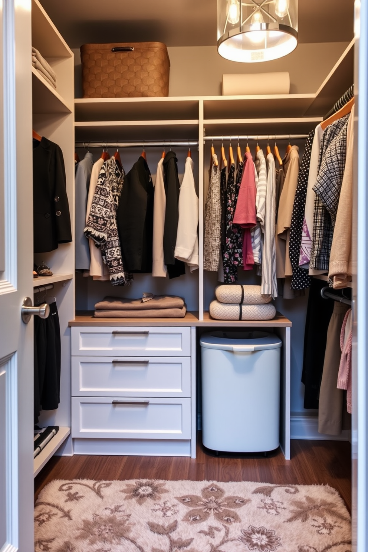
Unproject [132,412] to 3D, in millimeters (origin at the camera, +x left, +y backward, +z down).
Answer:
(288, -2312, 760)

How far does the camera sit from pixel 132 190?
235cm

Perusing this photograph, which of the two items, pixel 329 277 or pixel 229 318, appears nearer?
pixel 329 277

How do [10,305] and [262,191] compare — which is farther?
[262,191]

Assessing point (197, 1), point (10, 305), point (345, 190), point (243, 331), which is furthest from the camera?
point (243, 331)

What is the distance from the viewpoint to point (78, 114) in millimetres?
2600

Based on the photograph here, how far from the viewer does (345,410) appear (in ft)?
7.18

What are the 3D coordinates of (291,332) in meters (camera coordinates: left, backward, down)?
(-0.72, -2.78, 0.38)

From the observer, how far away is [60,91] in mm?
2305

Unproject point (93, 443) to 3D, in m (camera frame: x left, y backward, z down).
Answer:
(0.51, -2.35, 0.95)

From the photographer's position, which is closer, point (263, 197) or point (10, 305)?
point (10, 305)

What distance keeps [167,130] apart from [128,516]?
2.08 meters

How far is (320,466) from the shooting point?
7.26 ft

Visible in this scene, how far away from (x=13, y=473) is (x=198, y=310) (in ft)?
6.20

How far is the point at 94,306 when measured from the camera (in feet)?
8.45

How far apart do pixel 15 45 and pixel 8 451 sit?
1.01m

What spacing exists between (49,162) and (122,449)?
63.5 inches

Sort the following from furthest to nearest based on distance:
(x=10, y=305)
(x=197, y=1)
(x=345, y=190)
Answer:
(x=197, y=1)
(x=345, y=190)
(x=10, y=305)

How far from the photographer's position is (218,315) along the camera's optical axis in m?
2.35

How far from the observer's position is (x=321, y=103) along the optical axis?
7.98 feet

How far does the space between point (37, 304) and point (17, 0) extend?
4.71 feet

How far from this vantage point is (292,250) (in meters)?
2.21

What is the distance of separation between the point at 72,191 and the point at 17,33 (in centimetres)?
128
